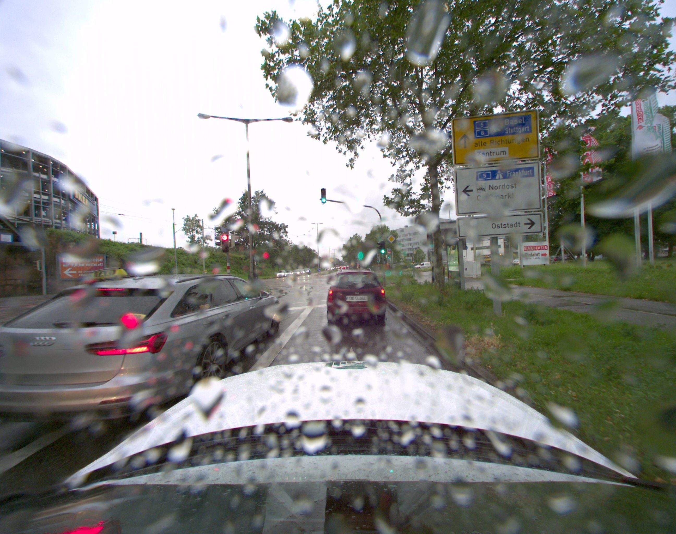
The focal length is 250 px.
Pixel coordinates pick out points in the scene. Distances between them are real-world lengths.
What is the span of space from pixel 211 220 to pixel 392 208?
59437 millimetres

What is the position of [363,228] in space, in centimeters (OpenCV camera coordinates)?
(137, -236, 1629)

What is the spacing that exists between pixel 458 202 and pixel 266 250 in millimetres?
55315

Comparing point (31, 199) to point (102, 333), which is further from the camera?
point (31, 199)

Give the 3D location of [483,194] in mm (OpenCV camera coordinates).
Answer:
(3397, -1697, 6123)

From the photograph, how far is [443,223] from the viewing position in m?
6.40

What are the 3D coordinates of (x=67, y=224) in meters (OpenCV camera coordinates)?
(-66.51, -9.82, 61.13)

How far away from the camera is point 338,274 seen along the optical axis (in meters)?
6.60

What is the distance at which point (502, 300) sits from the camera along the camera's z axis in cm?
766

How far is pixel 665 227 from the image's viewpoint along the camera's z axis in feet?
25.2

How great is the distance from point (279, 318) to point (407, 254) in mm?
3652

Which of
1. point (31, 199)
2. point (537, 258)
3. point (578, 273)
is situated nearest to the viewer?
point (578, 273)

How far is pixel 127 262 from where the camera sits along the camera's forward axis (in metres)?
31.2

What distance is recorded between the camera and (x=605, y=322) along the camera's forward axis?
16.7ft

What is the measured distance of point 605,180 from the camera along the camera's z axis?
5.24 metres

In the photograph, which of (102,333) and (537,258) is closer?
(102,333)

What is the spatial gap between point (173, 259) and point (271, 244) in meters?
24.9

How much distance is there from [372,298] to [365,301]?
210mm

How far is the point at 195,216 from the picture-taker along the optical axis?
150ft

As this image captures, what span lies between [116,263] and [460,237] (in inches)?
1524

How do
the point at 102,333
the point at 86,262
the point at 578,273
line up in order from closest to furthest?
the point at 102,333 → the point at 578,273 → the point at 86,262

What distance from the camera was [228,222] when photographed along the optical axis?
204ft

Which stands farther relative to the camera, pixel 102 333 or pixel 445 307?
pixel 445 307
